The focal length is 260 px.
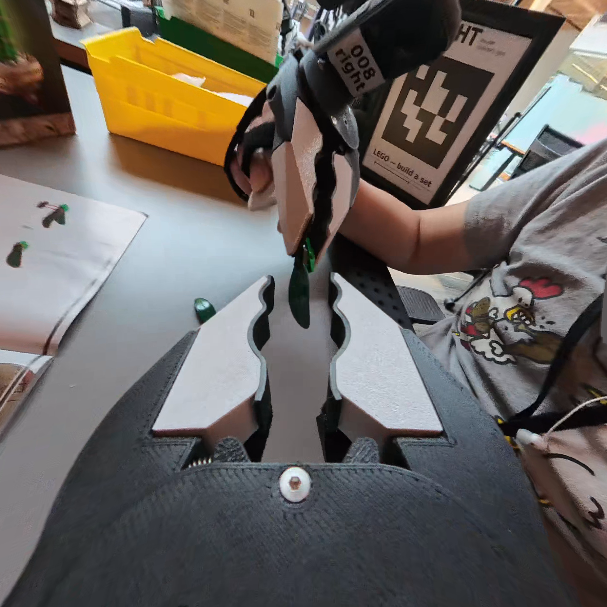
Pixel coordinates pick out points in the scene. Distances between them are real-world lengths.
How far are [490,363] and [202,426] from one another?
31.6 centimetres

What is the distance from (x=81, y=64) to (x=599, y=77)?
6032 millimetres

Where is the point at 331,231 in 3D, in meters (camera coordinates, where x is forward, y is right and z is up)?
(0.162, 0.017, 0.044)

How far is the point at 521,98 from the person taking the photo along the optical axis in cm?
367.6

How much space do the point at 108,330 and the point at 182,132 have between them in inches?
13.69

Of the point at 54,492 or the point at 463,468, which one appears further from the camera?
the point at 54,492

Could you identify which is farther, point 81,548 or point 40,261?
point 40,261

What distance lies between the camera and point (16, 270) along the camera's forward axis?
215mm

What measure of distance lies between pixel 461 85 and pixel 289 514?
0.648m

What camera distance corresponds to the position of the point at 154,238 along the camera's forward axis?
0.964 feet

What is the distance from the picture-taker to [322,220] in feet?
0.552

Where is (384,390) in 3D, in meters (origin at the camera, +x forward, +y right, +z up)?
(0.073, 0.022, -0.024)

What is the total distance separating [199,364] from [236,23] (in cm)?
79.0

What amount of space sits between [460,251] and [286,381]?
0.975ft

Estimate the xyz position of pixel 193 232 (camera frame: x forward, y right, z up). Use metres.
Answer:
(0.322, -0.134, 0.087)

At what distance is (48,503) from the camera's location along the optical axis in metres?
0.143

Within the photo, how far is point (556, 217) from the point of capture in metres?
0.271

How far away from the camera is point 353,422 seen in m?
0.069

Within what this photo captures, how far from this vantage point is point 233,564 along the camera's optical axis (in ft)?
0.136

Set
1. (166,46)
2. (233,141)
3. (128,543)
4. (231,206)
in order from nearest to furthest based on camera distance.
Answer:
(128,543)
(233,141)
(231,206)
(166,46)

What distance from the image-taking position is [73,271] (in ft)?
0.765

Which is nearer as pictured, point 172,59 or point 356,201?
point 356,201

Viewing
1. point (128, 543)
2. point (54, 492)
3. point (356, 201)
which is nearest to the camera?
point (128, 543)
